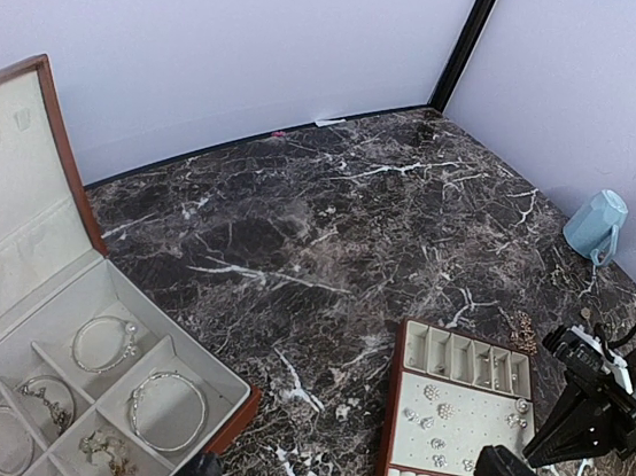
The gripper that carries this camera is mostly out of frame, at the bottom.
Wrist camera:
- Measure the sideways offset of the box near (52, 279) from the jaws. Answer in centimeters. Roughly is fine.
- 24 centimeters to the left
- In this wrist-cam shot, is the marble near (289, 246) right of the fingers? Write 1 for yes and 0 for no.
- 0
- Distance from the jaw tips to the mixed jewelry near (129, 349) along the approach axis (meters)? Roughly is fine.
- approx. 0.18 meters
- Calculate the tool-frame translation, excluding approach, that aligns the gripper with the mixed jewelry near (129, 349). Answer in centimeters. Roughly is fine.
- 19 centimeters to the left, then 10 centimeters down
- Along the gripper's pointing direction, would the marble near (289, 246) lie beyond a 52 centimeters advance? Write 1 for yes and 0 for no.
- 0
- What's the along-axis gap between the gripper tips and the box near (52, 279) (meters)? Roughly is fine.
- approx. 0.17 meters
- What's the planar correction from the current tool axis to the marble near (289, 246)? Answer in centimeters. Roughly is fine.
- 6 centimeters to the left, then 7 centimeters down
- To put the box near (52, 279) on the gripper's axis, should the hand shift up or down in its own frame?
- down
